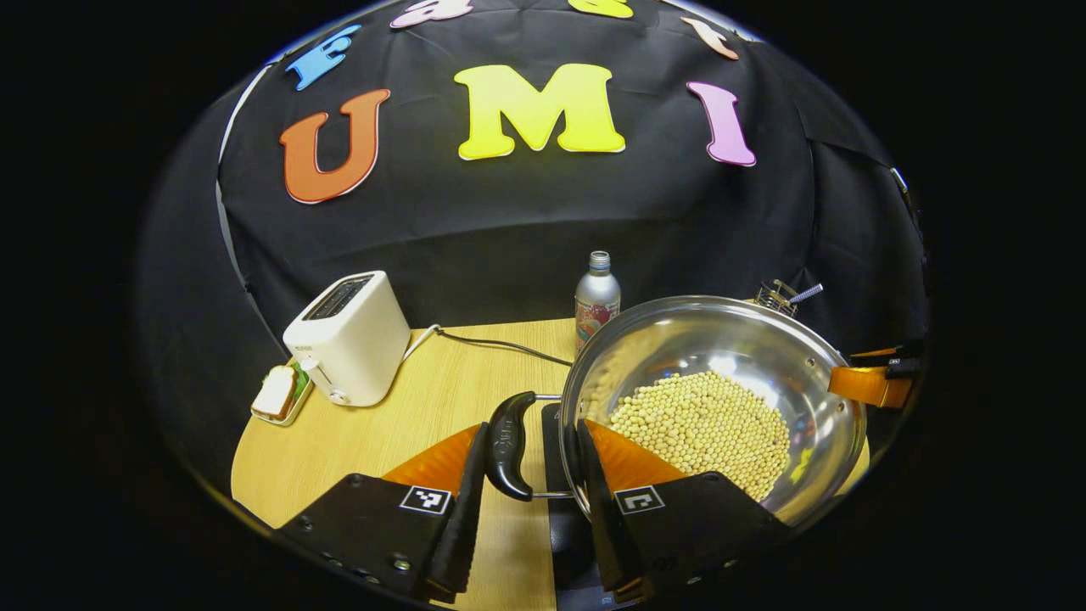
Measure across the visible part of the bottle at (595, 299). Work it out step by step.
Actual span ~ 5.9 cm
Edge pixels: (574, 299), (620, 299)
Apparent span = 620 - 574 = 46 px
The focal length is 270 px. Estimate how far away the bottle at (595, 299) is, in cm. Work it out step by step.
Distance = focal length * actual span / apparent span = 270 * 5.9 / 46 = 34.6 cm
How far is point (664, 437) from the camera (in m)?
0.179
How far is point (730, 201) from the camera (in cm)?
49.1
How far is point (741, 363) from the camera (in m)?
0.215
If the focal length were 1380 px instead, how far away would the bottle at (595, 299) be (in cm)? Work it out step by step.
Distance = focal length * actual span / apparent span = 1380 * 5.9 / 46 = 177.0 cm
